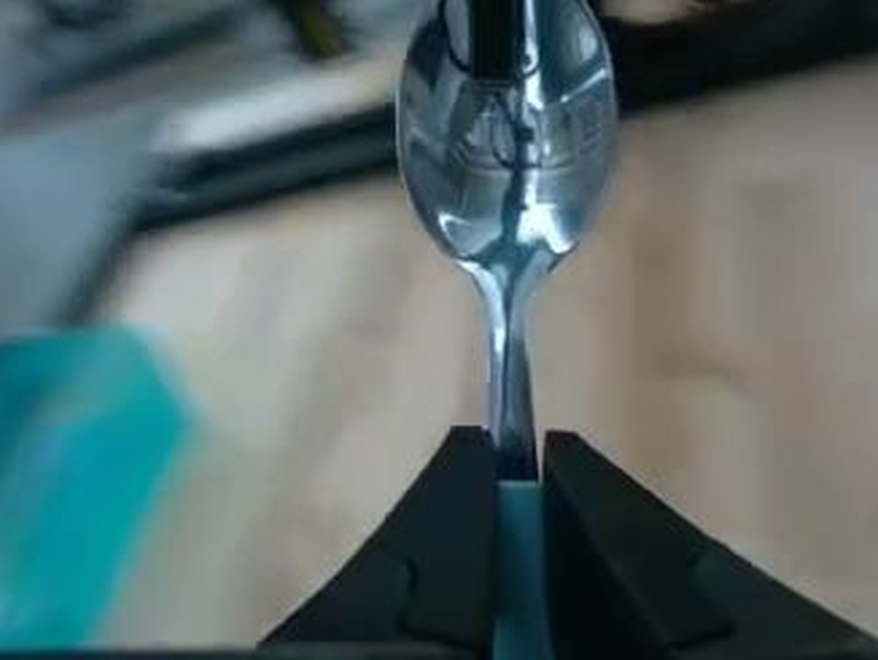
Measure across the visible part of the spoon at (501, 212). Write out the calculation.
True size: about 2.4 cm
Endpoints: (416, 212), (596, 212)
Size in pixels = 596 - 416 = 180 px
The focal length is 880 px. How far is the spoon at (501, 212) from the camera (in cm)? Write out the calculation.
Distance = focal length * true size / size in pixels = 880 * 2.4 / 180 = 11.7 cm
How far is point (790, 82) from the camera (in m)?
0.48
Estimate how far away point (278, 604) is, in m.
0.38
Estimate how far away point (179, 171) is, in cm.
69.4
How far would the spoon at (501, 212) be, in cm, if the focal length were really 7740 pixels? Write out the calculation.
Distance = focal length * true size / size in pixels = 7740 * 2.4 / 180 = 103.2 cm
